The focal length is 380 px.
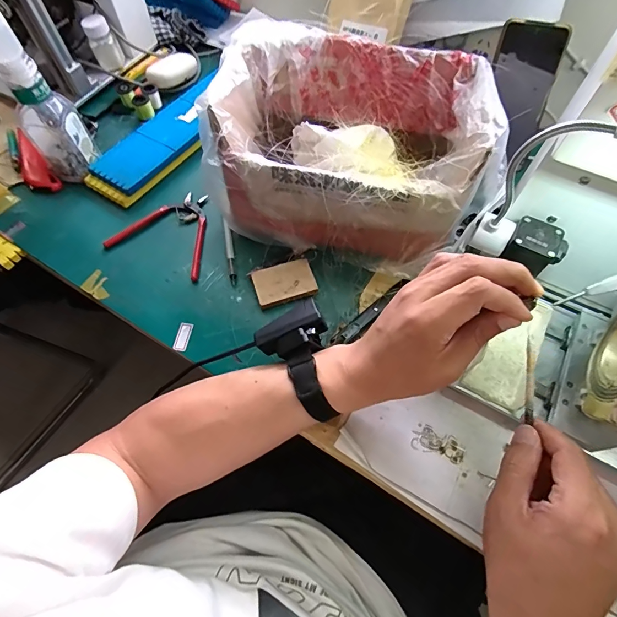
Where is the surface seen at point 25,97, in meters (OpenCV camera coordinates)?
(-0.333, -0.247, 0.443)

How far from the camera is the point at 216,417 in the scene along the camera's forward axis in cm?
34.0

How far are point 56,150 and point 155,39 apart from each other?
0.310 metres

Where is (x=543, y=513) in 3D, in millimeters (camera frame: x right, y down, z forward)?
(156, 136, 250)

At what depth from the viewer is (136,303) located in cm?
45.5

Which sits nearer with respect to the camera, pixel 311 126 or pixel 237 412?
pixel 237 412

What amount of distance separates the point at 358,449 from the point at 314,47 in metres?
0.442

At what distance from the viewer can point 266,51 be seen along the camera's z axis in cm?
42.5

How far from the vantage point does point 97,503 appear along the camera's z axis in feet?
0.931

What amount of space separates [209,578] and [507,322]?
352 mm

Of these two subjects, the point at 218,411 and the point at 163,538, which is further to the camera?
the point at 163,538

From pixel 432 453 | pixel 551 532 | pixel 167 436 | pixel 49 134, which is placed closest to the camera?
pixel 551 532

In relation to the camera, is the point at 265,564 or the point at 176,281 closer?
the point at 265,564

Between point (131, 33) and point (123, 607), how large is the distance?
2.544 feet

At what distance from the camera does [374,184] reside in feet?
1.268

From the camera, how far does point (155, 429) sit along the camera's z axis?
0.343 metres

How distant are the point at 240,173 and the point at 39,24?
40.7 centimetres

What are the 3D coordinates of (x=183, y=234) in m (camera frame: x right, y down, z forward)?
(-0.167, -0.098, 0.502)

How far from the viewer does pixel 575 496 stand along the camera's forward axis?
0.245 m

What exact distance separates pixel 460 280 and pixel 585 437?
20.4 cm

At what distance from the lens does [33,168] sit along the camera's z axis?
0.541 meters

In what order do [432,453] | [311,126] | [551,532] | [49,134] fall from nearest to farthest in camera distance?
[551,532], [432,453], [311,126], [49,134]

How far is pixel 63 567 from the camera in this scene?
24.3cm
